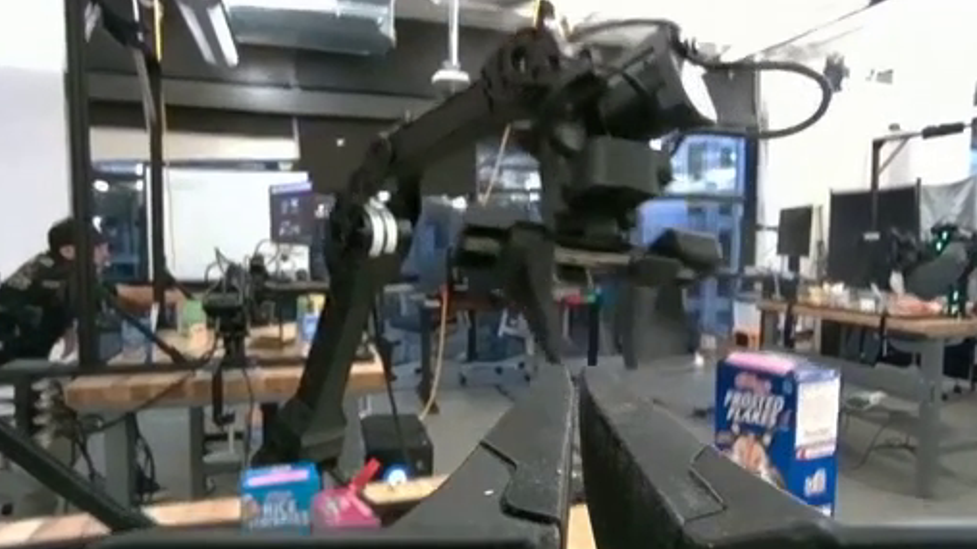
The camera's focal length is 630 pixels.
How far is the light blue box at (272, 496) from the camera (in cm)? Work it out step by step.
Real size ≈ 6.5 cm
Edge pixels: (241, 494), (310, 499)
Size in pixels = √((310 − 241)² + (499 − 494)²) = 69 px
Depth = focal length × real size / size in pixels = 630 × 6.5 / 69 = 59.3 cm
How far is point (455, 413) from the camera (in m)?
3.715
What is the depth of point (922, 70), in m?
4.354
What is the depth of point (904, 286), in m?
3.109
